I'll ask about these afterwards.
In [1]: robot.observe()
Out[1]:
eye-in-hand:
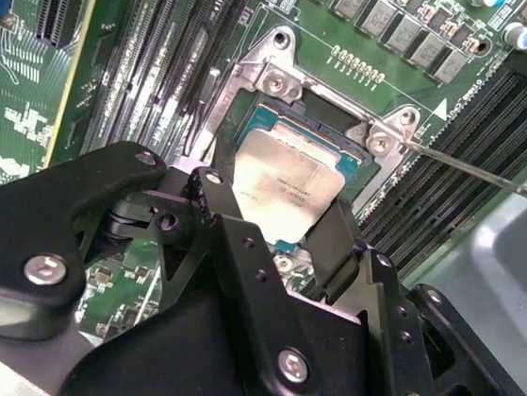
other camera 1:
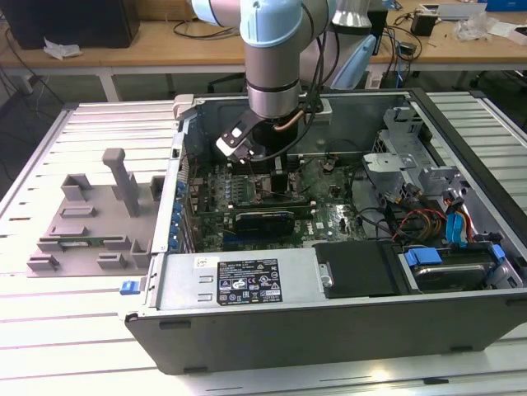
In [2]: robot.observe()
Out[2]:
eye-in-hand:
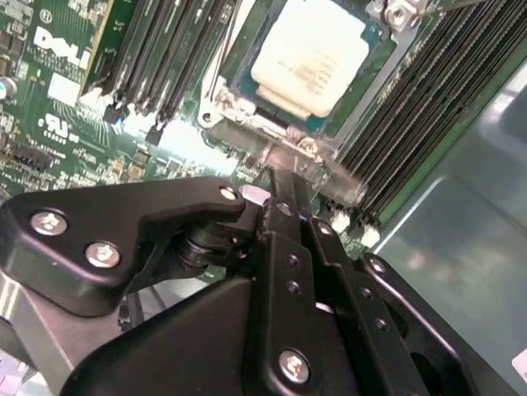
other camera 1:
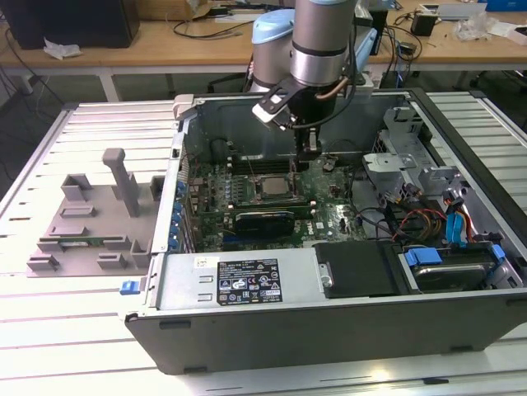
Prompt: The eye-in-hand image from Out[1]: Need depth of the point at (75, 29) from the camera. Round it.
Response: The point at (75, 29) sits about 13 centimeters away.

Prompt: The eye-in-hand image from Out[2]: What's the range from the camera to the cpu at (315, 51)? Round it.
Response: About 17 centimeters.

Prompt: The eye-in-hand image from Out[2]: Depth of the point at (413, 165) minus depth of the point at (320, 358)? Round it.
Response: It's 13 centimeters deeper.

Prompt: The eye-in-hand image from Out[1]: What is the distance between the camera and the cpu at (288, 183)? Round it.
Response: Around 15 centimeters.

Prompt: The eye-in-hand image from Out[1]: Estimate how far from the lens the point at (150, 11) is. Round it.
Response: About 12 centimeters.

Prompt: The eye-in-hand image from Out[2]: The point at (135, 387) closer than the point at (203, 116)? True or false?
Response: True

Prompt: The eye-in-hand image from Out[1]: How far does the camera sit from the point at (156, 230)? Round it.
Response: Looks like 11 centimeters.

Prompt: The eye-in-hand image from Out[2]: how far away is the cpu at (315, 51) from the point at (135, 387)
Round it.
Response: Straight line: 15 centimeters.

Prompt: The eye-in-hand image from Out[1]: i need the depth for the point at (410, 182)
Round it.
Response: Its depth is about 16 centimeters.

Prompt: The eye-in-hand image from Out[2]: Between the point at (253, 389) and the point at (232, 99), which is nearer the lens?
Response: That would be the point at (253, 389).

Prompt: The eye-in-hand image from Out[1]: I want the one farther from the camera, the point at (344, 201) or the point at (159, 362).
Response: It's the point at (344, 201).

